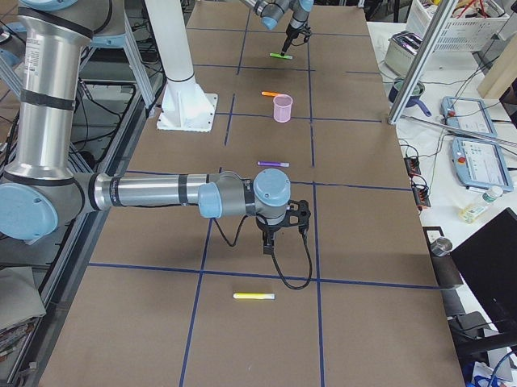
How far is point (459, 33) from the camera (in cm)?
187.8
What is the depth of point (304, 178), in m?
1.259
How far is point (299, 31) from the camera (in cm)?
160.5
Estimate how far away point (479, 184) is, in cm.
133.3
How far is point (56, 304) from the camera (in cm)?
177.7
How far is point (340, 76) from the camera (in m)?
1.681
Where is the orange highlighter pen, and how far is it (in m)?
(263, 93), 1.571 m
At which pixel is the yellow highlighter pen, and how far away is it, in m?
(260, 296), 0.973 m
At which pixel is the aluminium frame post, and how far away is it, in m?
(443, 13), 1.018 m
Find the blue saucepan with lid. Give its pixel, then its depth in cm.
(414, 100), 161.3 cm
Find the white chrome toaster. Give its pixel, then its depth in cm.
(402, 48), 174.5 cm
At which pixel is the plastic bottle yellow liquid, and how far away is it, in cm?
(469, 213), 121.3 cm
